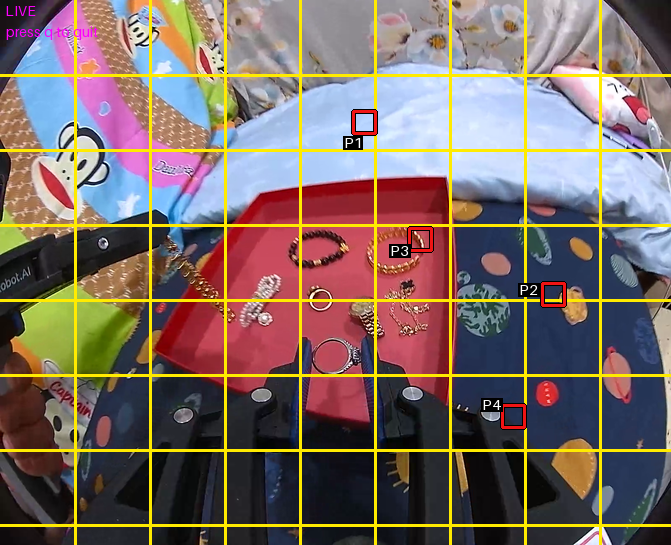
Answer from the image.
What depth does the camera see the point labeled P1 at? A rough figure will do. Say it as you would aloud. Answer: Forty-six centimetres.
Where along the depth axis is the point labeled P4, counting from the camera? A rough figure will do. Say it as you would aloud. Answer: Thirteen centimetres.
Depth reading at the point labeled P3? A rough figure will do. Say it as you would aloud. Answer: Twenty-four centimetres.
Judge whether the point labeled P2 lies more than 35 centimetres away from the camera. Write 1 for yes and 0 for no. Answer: 0
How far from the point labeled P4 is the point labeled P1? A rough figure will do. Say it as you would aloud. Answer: Fifty-four centimetres.
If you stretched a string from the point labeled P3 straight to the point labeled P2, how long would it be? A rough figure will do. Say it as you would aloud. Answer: Fourteen centimetres.
